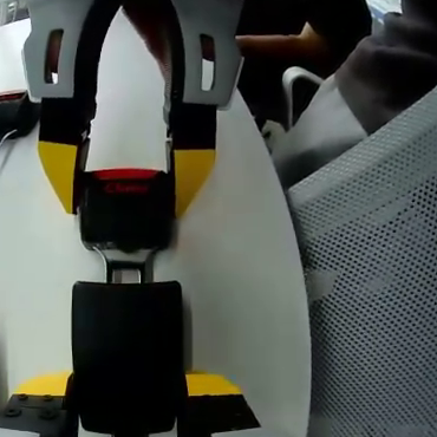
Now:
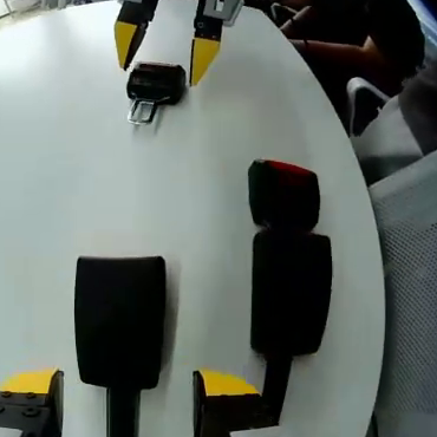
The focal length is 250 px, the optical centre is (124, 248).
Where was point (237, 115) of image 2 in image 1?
[103, 123]
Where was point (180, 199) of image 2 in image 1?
[13, 242]
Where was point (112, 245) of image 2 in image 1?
out of view
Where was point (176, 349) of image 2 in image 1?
hidden
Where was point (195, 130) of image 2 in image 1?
hidden
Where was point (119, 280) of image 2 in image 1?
out of view
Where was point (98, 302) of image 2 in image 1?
out of view
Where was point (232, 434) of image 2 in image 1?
on the gripper
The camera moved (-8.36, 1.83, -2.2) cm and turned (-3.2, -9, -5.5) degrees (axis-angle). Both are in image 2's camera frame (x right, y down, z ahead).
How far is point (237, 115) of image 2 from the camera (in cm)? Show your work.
Match in image 1: (103, 123)
Lens distortion: too large to triangulate
Estimated depth ≈ 18.9 cm
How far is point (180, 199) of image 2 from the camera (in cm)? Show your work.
Match in image 1: (13, 242)
Lens distortion: too large to triangulate
Estimated depth ≈ 17.4 cm
